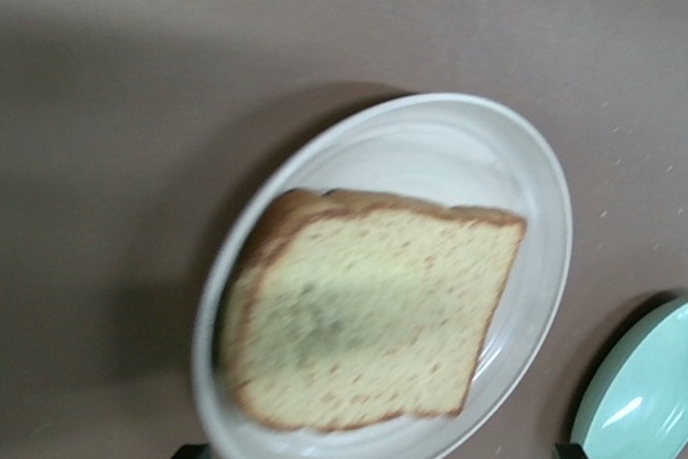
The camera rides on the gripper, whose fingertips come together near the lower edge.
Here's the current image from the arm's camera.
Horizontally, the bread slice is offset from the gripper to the left.
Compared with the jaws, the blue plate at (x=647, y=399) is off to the right.
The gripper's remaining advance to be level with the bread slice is 3.9 inches.
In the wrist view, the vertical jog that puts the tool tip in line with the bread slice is 1.1 inches up.
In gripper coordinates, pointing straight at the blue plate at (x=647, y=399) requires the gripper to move down.
